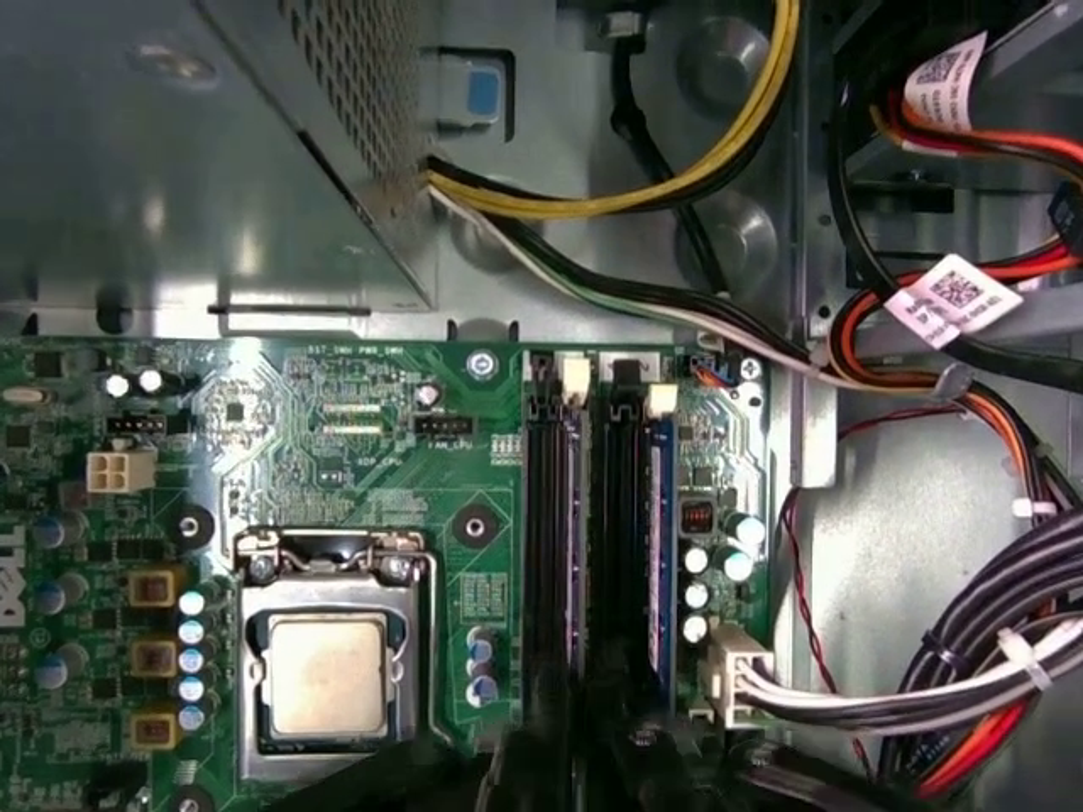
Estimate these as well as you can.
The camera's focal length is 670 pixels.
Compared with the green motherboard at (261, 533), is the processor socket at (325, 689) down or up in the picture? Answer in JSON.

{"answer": "down"}

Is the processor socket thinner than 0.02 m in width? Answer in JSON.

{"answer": false}

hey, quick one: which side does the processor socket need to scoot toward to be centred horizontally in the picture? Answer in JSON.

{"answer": "right"}

